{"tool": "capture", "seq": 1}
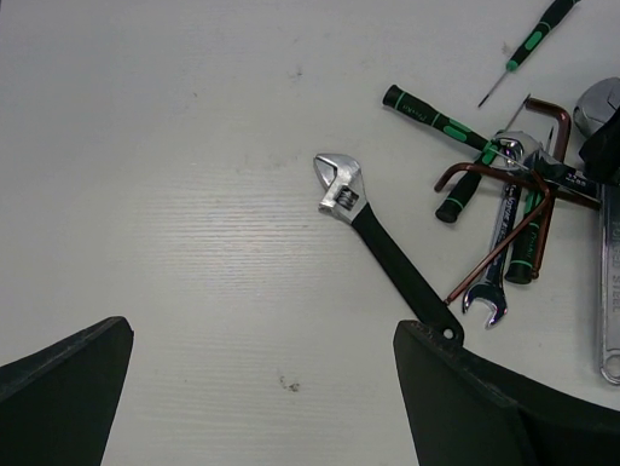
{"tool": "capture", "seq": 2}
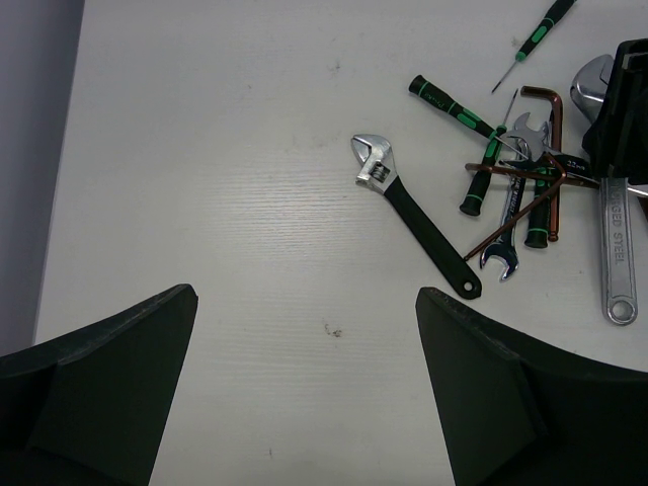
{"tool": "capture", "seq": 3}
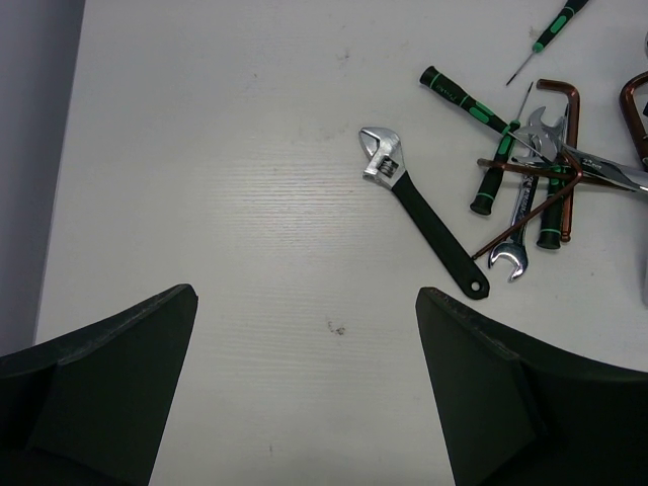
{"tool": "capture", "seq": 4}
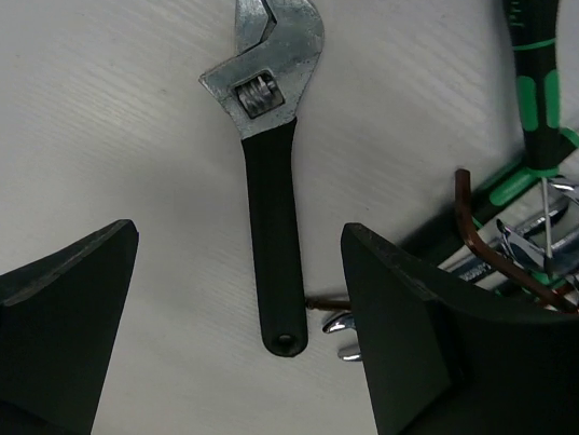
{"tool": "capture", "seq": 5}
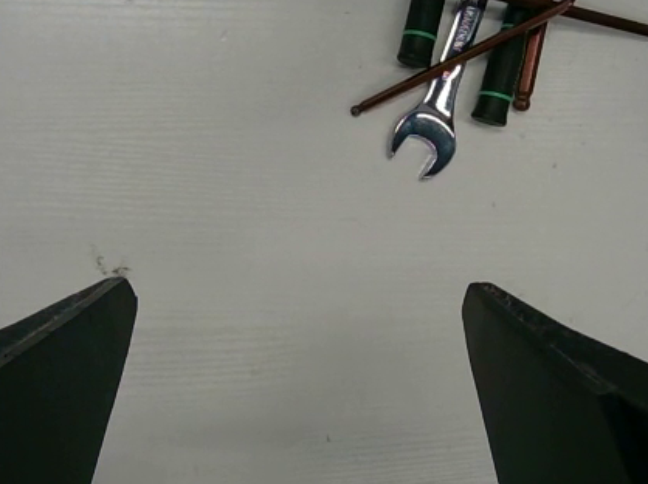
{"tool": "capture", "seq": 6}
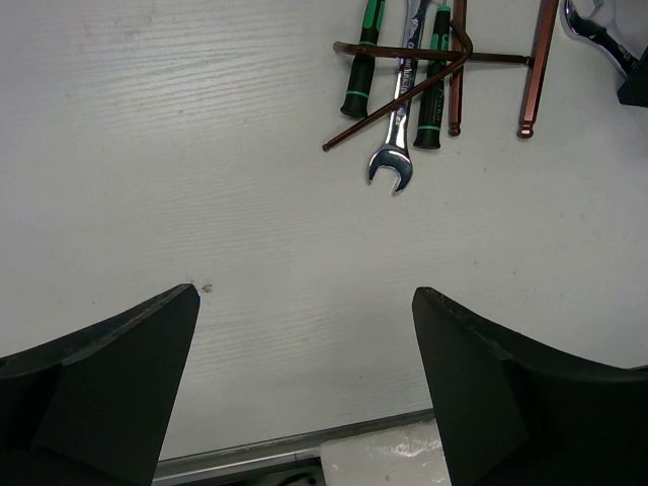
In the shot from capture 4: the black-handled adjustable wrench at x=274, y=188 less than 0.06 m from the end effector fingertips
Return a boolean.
True
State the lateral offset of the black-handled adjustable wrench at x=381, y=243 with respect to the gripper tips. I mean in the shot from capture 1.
Maybe 0.09 m right.
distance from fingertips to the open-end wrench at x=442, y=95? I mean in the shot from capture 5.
The open-end wrench at x=442, y=95 is 0.19 m away.
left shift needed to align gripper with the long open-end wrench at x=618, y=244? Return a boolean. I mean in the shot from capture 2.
False
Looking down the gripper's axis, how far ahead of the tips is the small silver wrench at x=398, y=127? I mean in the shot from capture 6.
About 0.17 m, forward only.
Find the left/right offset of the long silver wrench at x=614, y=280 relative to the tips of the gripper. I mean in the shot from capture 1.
About 0.27 m right.
